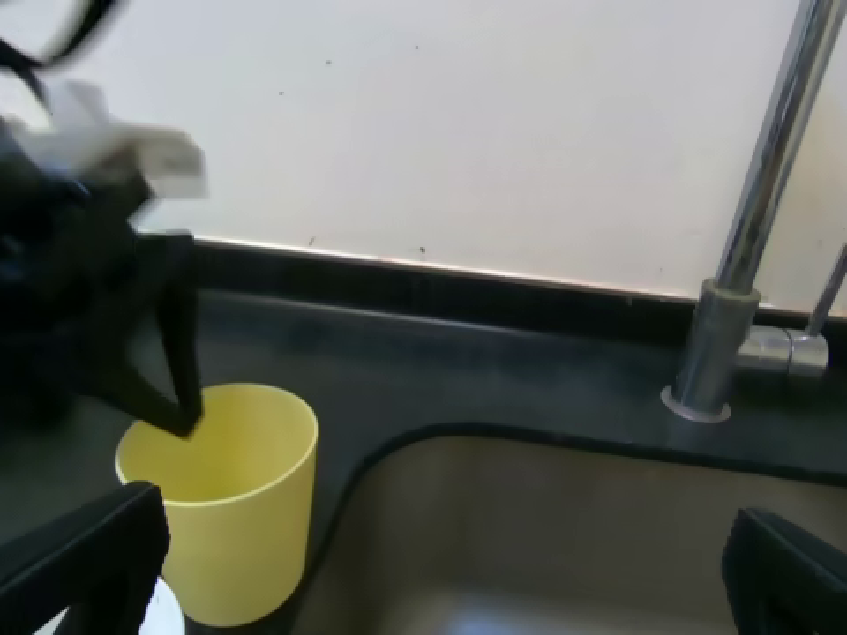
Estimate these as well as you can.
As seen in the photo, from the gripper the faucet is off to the right.
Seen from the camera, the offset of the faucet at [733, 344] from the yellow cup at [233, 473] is 12 inches to the right, 2 inches up and 4 inches forward.
